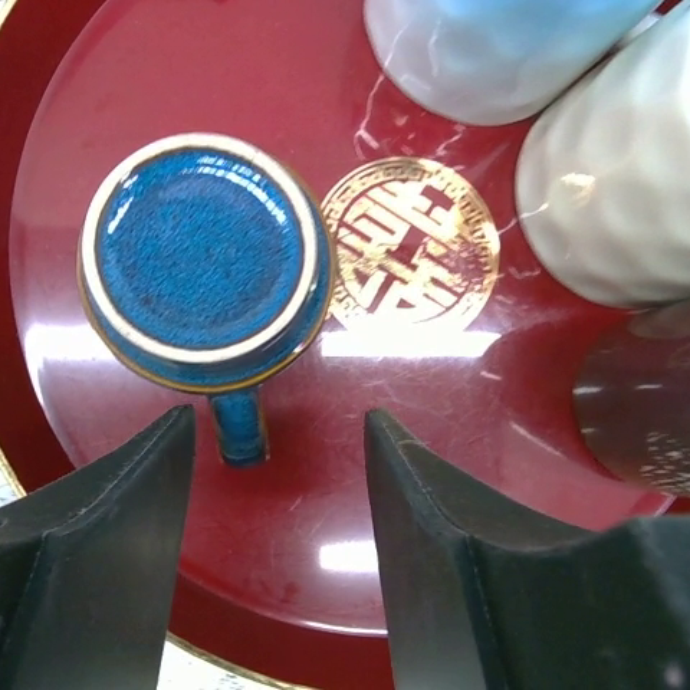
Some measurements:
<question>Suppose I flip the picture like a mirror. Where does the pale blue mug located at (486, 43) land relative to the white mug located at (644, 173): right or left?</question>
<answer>right</answer>
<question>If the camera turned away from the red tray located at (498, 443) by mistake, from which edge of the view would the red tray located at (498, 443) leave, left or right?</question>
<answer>right</answer>
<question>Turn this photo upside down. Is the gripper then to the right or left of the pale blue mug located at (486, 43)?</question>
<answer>right</answer>
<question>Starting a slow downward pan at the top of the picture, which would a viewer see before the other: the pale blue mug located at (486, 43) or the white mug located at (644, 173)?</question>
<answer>the pale blue mug</answer>
